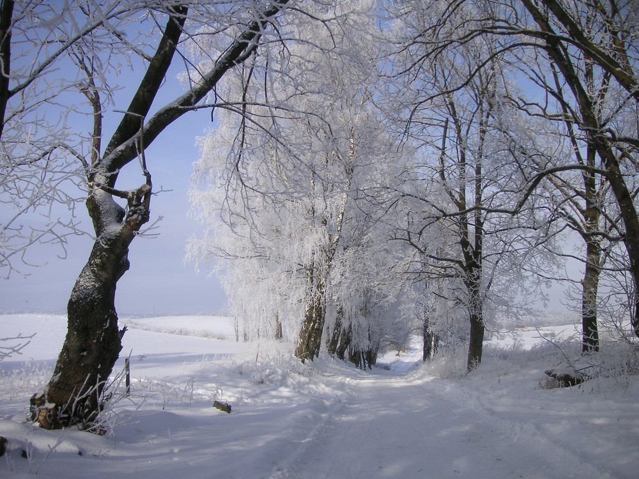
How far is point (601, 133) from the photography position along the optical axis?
520 cm

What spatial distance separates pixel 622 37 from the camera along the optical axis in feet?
19.6

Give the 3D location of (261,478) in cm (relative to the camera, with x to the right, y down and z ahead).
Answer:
(-50, 205, 327)

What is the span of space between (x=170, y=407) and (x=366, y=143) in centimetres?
784

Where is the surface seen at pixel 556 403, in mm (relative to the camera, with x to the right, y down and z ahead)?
(3568, 2464, 5730)

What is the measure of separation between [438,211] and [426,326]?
14.3m

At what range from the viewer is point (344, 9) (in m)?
10.3

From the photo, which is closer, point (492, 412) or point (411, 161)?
point (492, 412)

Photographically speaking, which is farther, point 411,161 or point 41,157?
point 411,161

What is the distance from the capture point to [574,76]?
5.06m

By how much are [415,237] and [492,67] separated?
476cm

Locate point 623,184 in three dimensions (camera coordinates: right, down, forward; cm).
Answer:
(379, -68, 475)

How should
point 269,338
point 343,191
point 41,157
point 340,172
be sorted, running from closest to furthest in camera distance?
point 41,157 → point 343,191 → point 340,172 → point 269,338

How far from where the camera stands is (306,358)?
11391 millimetres

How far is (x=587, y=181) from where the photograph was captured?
8.67 m

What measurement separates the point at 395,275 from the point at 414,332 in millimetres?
30286

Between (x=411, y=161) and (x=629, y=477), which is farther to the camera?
(x=411, y=161)

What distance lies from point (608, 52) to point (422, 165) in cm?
467

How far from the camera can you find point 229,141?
1141 centimetres

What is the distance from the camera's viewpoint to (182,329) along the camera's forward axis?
50375 mm

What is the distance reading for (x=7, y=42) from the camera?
2918 millimetres

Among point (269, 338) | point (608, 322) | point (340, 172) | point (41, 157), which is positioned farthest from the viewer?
point (269, 338)

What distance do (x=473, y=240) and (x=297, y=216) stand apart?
5.56 metres
